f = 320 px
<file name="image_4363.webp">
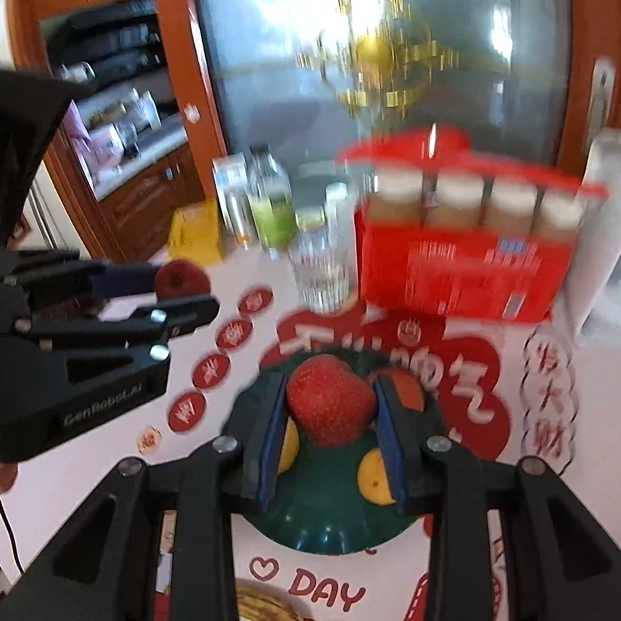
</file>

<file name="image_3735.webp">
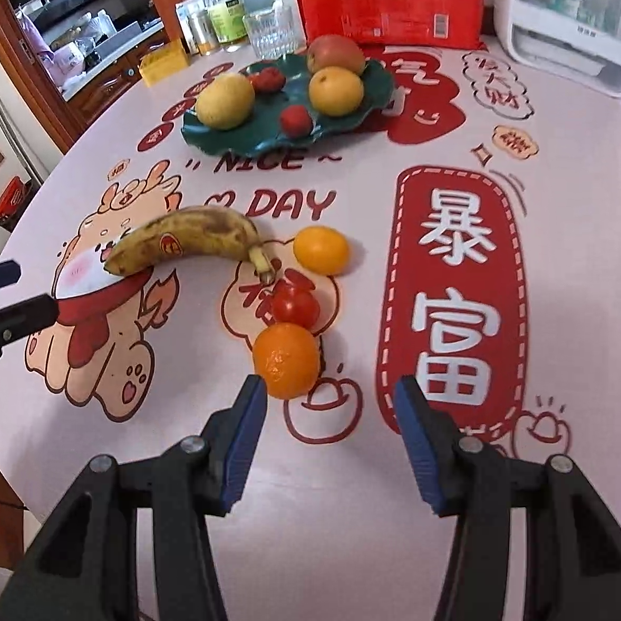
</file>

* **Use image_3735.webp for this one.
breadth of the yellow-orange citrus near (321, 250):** 3.8 cm
